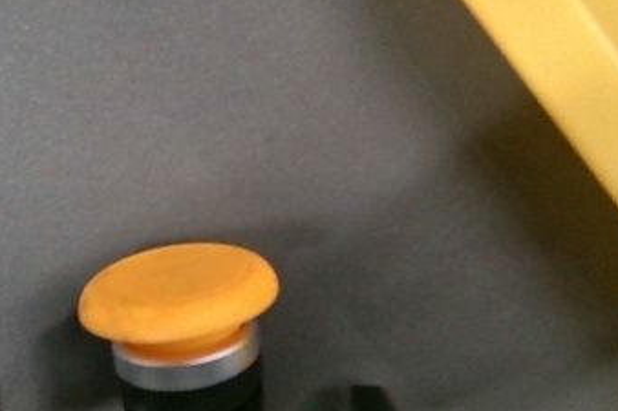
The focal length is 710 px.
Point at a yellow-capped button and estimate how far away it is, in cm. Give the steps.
Position in the image: (178, 300)
Opposite edges: (79, 301), (273, 301)
Span in pixels = 273 - 79 = 194 px
Physical span: about 3.7 cm
Distance from the camera = focal length * physical span / span in pixels = 710 * 3.7 / 194 = 13.5 cm
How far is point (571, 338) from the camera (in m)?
0.159
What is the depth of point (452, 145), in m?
0.150
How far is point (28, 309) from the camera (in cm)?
15.9
